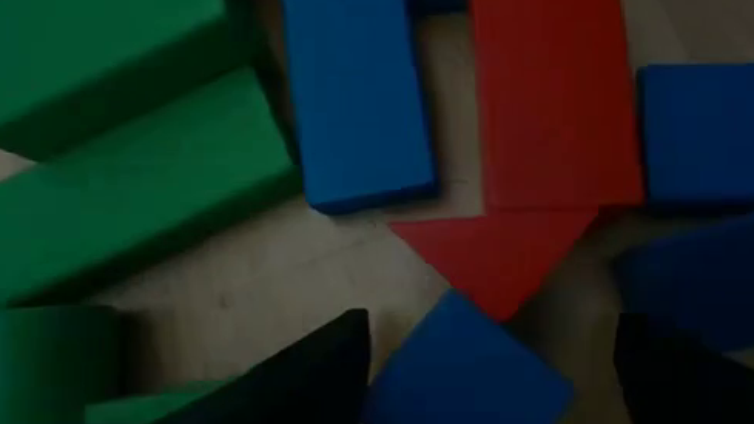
Is the long red block at pixel column 554, row 74's center x pixel coordinate greater than the small green block at pixel column 88, row 42's?
Answer:
yes
In top-left-origin pixel coordinates, is the y of the long blue block at pixel column 736, row 116 minus the y of the small green block at pixel column 88, row 42 negative or positive?
Answer:
positive
If crop_x is updated from the long red block at pixel column 554, row 74's center x to the small green block at pixel column 88, row 42's center x, does the crop move toward the right or left?
Answer:
left
In a selfie-style mirrored version of this photo, is the long blue block at pixel column 736, row 116 on the right side?
Answer:
no
Suppose the long blue block at pixel column 736, row 116 is slid to the left in the camera's view while the gripper stays still. Relative to the gripper, is the long blue block at pixel column 736, row 116 moving away from it or toward it?
Answer:
toward it
